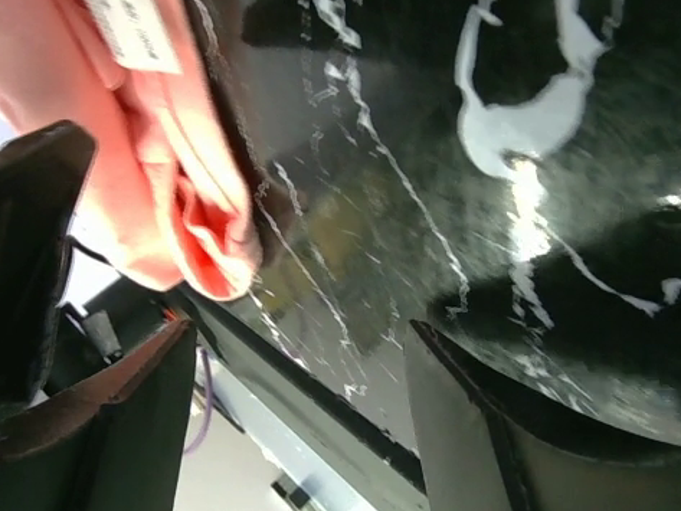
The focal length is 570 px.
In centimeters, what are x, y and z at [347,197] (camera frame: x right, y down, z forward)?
(0.2, -1.4, 14.0)

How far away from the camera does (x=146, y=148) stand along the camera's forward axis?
20.4 cm

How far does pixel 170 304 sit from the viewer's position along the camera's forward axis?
19.75 inches

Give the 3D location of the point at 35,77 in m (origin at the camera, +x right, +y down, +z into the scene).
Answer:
(-0.092, -0.054, 0.164)

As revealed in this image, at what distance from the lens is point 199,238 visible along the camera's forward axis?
0.219m

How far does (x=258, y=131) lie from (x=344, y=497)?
436 mm

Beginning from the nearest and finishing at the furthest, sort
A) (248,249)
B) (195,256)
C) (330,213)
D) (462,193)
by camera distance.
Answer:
1. (462,193)
2. (330,213)
3. (248,249)
4. (195,256)

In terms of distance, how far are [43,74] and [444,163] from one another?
5.12 inches

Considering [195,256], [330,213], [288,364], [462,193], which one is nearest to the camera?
[462,193]

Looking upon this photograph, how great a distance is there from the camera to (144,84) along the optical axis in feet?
0.554

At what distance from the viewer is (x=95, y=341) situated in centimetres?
48.6

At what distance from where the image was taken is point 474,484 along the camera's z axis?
0.090m

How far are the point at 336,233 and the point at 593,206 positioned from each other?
83mm

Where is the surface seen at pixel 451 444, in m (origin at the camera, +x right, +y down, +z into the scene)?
(0.020, 0.034, 0.103)

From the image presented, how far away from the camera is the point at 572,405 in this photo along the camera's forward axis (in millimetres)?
124

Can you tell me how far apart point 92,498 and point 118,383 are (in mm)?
26

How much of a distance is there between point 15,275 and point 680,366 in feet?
0.497

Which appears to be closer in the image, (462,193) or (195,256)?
(462,193)

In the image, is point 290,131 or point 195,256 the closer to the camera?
point 290,131

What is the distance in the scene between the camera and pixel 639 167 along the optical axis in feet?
0.245

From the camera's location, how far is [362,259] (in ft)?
0.517

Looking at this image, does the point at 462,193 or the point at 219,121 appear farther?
the point at 219,121

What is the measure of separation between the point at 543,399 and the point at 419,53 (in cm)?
5.9
